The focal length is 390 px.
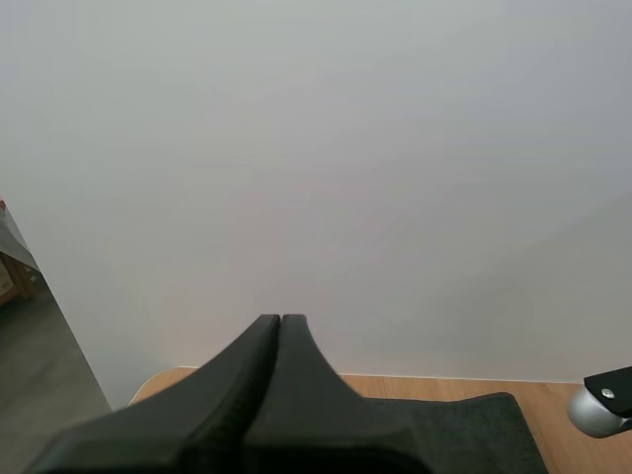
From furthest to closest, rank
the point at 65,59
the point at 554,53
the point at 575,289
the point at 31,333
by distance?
1. the point at 31,333
2. the point at 575,289
3. the point at 65,59
4. the point at 554,53

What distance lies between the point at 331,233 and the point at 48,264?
395 mm

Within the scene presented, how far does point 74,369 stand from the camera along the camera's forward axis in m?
1.641

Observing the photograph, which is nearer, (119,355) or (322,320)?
(322,320)

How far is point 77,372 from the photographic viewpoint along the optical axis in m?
1.627

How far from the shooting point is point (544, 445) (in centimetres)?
42.2

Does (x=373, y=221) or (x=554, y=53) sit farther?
(x=373, y=221)

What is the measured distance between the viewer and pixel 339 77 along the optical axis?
35.7 cm

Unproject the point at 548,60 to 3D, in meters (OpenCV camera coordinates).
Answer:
(0.197, -0.152, 0.331)

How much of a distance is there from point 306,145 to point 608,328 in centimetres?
41.3

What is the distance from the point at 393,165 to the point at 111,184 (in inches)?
12.77

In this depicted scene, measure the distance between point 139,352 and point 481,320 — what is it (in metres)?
0.490

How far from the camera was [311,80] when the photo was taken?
362mm

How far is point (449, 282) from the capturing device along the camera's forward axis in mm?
450

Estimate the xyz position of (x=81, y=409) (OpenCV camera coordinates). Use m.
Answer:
(-0.918, 0.665, 1.447)

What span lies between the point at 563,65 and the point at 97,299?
2.025 feet

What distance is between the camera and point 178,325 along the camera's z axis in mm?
541

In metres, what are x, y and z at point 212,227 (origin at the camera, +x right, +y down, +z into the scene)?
(-0.130, -0.009, 0.456)

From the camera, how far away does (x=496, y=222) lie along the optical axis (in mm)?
407

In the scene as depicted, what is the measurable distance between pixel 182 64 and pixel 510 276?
1.360ft

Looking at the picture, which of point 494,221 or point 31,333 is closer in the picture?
point 494,221

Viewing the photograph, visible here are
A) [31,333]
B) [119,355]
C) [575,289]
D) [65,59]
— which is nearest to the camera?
[65,59]

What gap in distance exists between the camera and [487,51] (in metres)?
0.333
